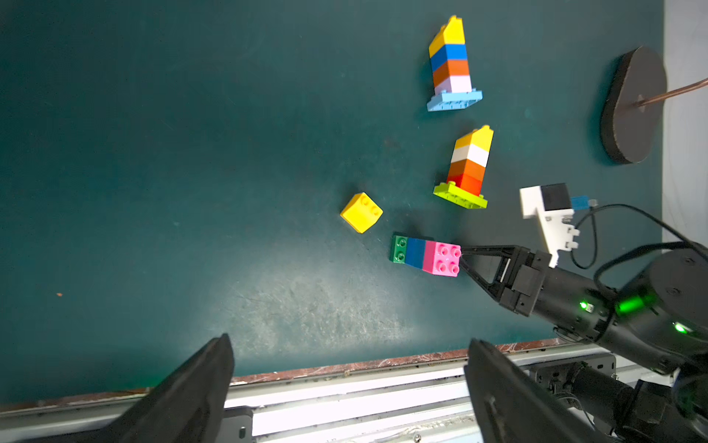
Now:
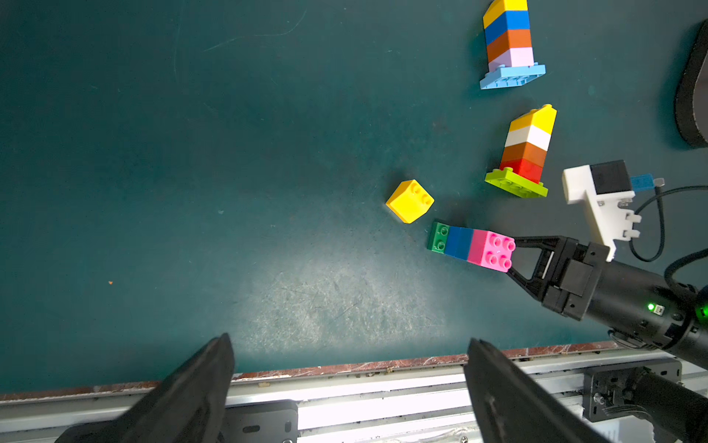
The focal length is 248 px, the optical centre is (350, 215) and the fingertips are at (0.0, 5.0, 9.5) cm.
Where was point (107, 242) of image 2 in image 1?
[57, 254]
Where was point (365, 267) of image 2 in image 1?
[321, 274]
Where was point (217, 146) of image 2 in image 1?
[174, 161]
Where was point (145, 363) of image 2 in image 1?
[95, 375]
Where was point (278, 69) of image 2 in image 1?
[236, 89]
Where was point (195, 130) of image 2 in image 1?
[152, 146]
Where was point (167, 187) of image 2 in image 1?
[122, 200]
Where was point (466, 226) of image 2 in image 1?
[419, 237]
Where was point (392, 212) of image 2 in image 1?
[346, 222]
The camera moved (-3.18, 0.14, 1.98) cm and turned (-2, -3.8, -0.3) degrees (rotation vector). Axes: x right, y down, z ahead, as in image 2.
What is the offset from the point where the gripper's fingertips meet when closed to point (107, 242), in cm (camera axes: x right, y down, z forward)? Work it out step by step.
Same point in image 1: (57, 254)
Lens distortion: small, but non-square pixels can throw off triangulation
Depth ~ 21.6 cm
Right of the camera ~ -21.3 cm
Down from the camera ~ 2.2 cm
From the fingertips = (right, down, depth) - fingertips = (-21.3, 2.2, 21.6) - (0.0, 5.0, 9.5) = (-21.3, -2.8, 12.1) cm
Between the fingers? no
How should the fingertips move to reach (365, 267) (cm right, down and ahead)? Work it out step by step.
Same point in image 1: (321, 274)
Lens distortion: small
With the camera's turn undone = (321, 274) rotated by (2, 3.8, 0.3) degrees = (337, 265)
Shift in x = 337 - 365 = -28 px
Pixels from centre = 337 - 350 = -13 px
Depth = (focal length * move right - pixels from centre * move ahead) / shift = (248 * (-3.18) - (-13) * 1.98) / (-28) = (-788.64 - (-25.74)) / (-28) = -762.9 / (-28) = 27.2 cm
Right of the camera ~ 1.7 cm
Down from the camera ~ 5.2 cm
From the fingertips = (right, down, depth) - fingertips = (1.7, 5.2, 27.2) - (0.0, 5.0, 9.5) = (1.7, 0.2, 17.7) cm
Between the fingers? no
